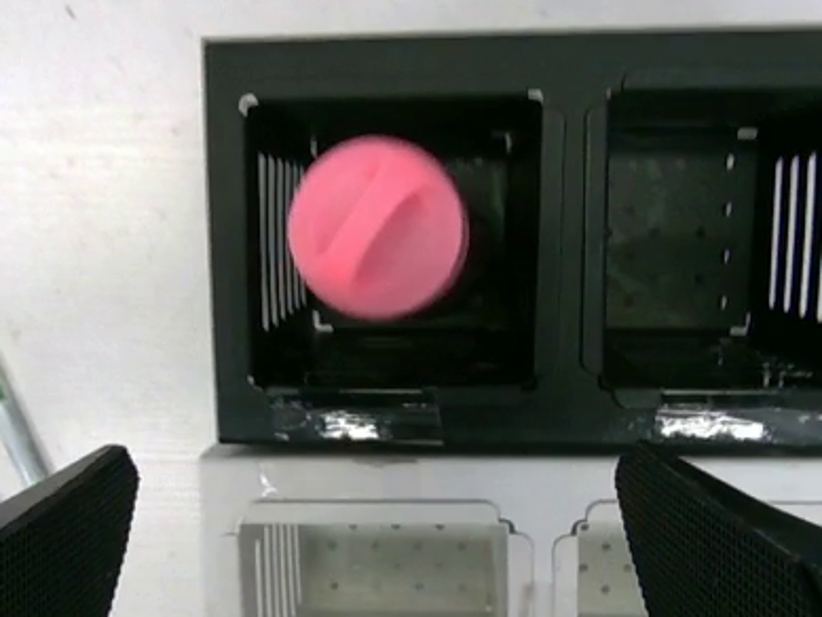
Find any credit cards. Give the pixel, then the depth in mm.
I can't see the credit cards here.
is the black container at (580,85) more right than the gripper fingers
Yes.
